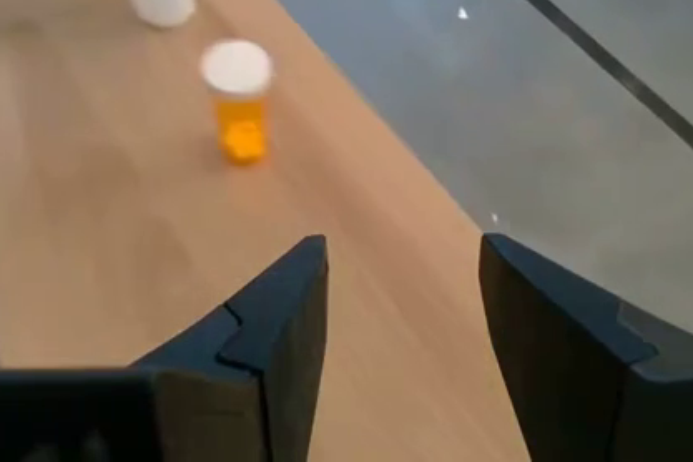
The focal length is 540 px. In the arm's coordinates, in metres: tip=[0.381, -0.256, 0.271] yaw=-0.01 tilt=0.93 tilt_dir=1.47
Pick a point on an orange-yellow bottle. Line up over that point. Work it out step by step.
Orange-yellow bottle: at (238, 65)
Where the gripper would land: (349, 379)
Gap right in the image: about -0.052 m
Gap up in the image: about 0.103 m
Image right, in the arm's axes = (cos(yaw), sin(yaw)) = (cos(-0.01), sin(-0.01)) = (1.000, -0.010)
Image up, in the arm's axes = (-sin(yaw), cos(yaw)) = (0.010, 1.000)
Move = gap right * image right + gap up * image up = -0.052 * (1.000, -0.010) + 0.103 * (0.010, 1.000) = (-0.051, 0.104) m
Target = tip + move = (0.381, -0.256) + (-0.051, 0.104) = (0.330, -0.152) m
Distance to move = sqrt((-0.051)^2 + 0.104^2) = 0.116 m
Lined up before the move (within 0.02 m)? 0.116 >= 0.02, so no
